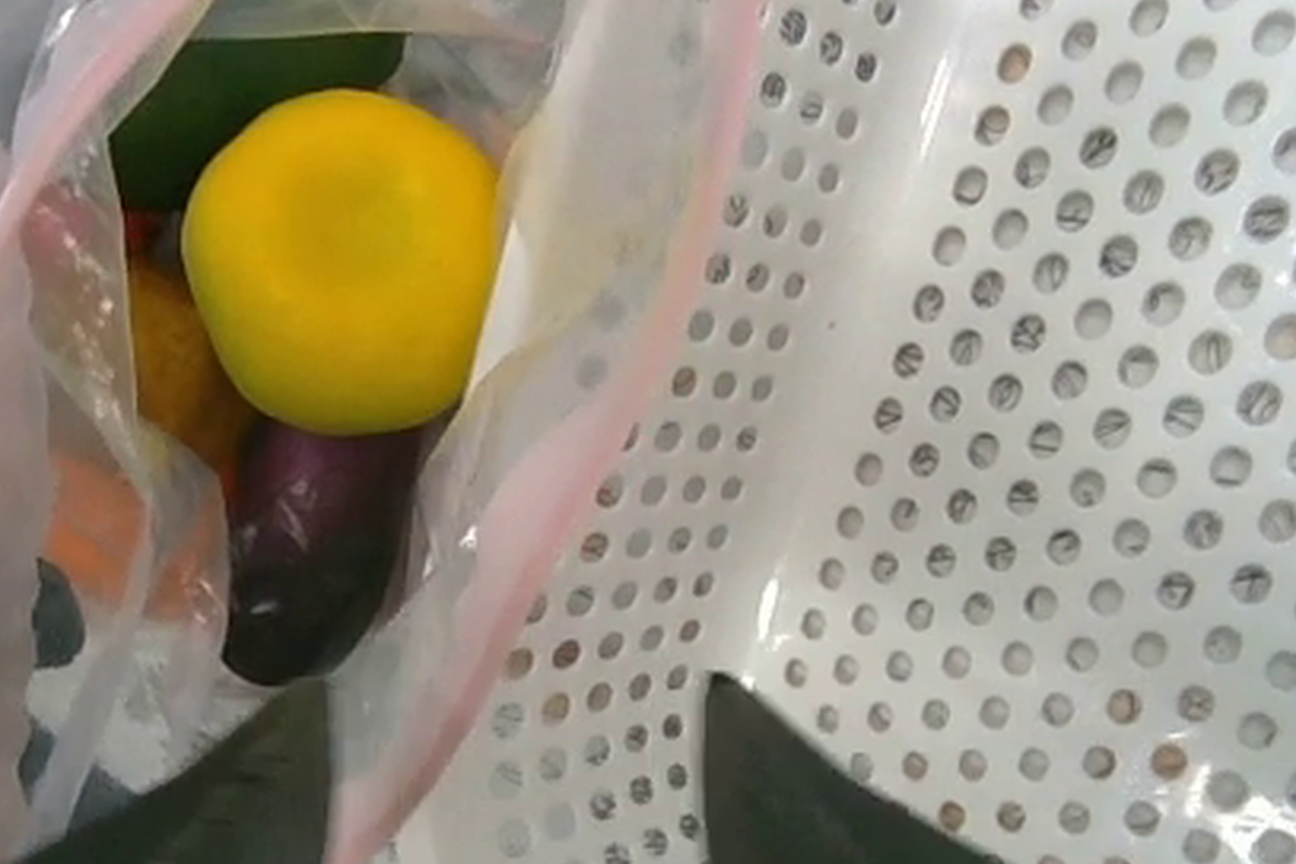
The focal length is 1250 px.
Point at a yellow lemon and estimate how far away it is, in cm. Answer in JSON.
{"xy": [341, 233], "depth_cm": 25.9}
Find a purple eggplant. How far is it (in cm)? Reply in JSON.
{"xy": [319, 522], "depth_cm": 30.9}
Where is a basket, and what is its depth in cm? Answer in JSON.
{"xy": [1087, 443], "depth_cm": 23.4}
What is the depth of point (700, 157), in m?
0.22
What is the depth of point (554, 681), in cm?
25.3
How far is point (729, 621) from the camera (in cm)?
27.9
